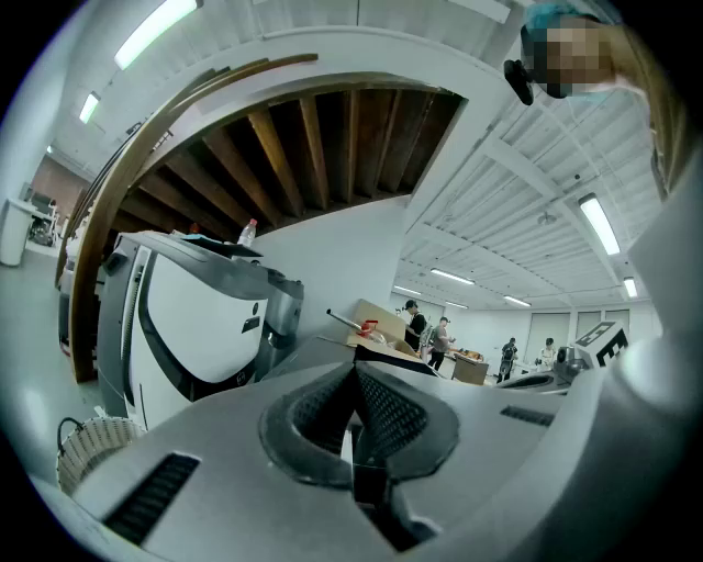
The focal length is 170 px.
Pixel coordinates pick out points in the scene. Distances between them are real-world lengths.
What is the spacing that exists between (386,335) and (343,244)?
101.8 centimetres

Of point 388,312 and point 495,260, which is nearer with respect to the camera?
point 388,312

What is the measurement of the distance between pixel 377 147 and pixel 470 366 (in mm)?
4855

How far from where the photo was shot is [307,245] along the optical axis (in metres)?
1.684

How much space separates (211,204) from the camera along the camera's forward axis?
1.042m

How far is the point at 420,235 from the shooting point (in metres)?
2.583

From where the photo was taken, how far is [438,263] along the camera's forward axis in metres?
3.644

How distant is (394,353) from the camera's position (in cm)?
83.7

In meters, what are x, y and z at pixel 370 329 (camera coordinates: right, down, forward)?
(0.123, 0.335, 1.096)

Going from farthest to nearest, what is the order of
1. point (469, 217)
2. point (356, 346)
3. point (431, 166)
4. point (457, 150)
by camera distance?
point (469, 217) > point (431, 166) > point (457, 150) > point (356, 346)

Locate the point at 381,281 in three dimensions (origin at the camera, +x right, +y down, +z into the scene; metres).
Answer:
(0.316, 0.009, 1.780)

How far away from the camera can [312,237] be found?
5.555ft

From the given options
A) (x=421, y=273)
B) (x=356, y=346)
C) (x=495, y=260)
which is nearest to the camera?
(x=356, y=346)

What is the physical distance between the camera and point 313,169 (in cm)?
110.3

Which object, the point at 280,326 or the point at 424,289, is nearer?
the point at 280,326

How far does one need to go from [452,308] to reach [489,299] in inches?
53.50

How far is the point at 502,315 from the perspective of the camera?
4.381 meters

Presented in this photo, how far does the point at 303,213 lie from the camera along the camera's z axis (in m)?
1.682

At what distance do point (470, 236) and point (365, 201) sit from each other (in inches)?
72.60

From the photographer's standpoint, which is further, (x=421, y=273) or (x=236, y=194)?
(x=421, y=273)

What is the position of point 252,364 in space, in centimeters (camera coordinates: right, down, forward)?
(-47.7, 40.1, 66.7)

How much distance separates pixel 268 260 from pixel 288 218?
0.497m

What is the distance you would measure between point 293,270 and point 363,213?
0.974 meters
